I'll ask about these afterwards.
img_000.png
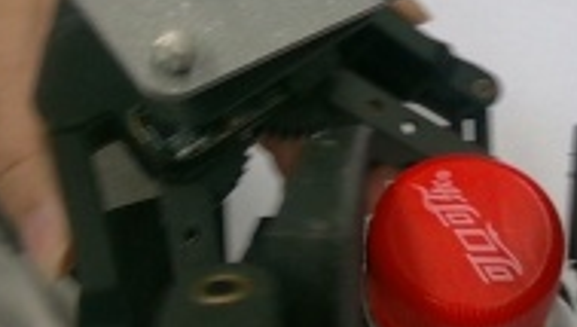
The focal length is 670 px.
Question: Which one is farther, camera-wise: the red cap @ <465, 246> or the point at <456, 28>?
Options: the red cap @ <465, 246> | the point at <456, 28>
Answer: the point at <456, 28>

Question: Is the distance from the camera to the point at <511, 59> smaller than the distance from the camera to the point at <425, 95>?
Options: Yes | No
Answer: No

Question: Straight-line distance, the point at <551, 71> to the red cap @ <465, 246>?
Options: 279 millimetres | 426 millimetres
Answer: 279 millimetres

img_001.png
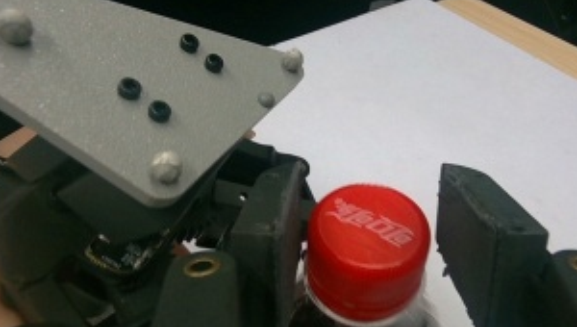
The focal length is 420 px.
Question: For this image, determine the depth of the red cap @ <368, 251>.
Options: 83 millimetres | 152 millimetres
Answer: 83 millimetres

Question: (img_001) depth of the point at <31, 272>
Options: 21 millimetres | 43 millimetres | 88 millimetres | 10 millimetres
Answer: 88 millimetres

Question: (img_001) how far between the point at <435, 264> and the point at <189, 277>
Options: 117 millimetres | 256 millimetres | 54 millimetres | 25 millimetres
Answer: 256 millimetres

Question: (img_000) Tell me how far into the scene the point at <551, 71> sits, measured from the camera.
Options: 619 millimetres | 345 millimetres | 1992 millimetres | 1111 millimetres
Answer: 345 millimetres

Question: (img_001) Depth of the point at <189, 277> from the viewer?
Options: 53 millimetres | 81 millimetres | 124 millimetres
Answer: 81 millimetres

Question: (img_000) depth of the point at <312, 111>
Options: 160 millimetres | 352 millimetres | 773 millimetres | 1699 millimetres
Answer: 160 millimetres

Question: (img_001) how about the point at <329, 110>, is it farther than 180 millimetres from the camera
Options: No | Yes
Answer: Yes

